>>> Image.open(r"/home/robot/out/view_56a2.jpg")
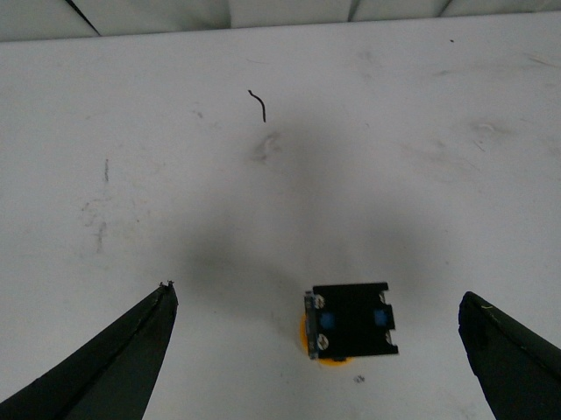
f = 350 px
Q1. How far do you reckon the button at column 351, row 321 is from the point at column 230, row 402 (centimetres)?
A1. 10.2 cm

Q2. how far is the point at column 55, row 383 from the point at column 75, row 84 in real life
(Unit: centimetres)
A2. 29.5 cm

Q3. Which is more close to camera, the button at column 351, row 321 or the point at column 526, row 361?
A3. The point at column 526, row 361

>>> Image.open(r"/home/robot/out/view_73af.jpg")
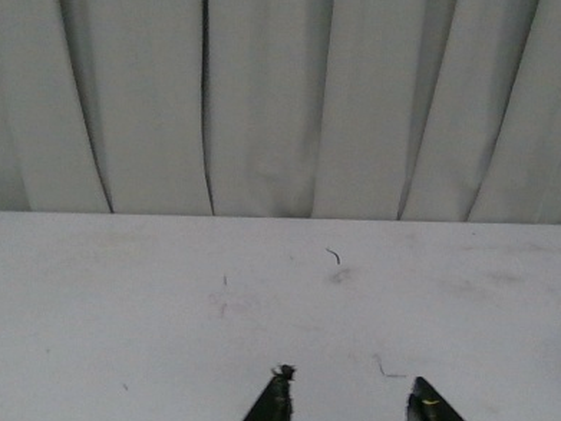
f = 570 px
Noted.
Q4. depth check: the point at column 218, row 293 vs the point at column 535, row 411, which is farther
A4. The point at column 218, row 293

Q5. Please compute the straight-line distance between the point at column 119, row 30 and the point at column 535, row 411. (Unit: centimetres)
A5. 50.9 cm

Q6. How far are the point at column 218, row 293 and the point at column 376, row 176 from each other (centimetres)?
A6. 23.3 cm

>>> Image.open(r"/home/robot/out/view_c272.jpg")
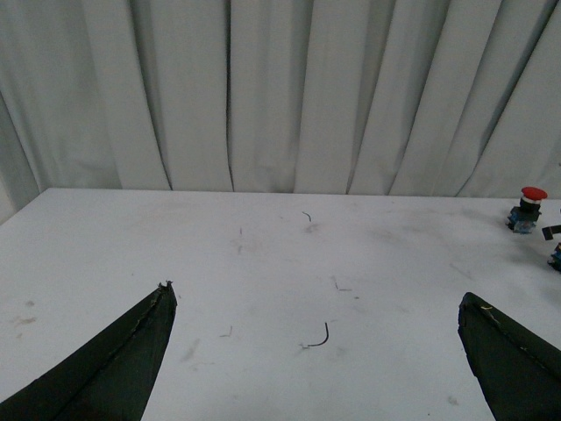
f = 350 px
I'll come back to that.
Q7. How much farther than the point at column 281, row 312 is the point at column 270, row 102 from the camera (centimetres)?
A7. 15.3 cm

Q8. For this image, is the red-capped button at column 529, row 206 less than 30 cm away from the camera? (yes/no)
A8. No

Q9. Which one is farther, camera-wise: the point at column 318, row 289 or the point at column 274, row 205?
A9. The point at column 274, row 205

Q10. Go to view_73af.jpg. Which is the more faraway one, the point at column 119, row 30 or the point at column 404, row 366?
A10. The point at column 119, row 30

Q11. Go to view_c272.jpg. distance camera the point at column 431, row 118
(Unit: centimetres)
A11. 59.4 cm

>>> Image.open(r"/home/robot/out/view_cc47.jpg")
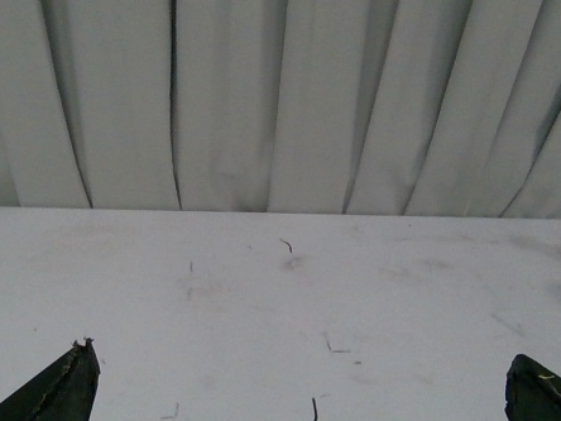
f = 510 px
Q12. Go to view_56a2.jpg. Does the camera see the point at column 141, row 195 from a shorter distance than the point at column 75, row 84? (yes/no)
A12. Yes

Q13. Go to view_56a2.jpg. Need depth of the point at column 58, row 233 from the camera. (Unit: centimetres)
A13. 23.7 cm

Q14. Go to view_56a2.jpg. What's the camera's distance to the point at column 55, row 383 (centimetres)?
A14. 6.2 cm

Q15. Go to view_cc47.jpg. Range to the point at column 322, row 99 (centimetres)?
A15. 60.5 cm

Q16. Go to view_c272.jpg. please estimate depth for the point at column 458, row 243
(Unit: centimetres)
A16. 57.7 cm

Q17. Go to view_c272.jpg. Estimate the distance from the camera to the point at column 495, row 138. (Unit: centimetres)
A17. 62.7 cm

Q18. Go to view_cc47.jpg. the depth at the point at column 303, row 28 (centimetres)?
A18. 56.2 cm

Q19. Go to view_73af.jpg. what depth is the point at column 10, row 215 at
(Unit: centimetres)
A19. 68.8 cm

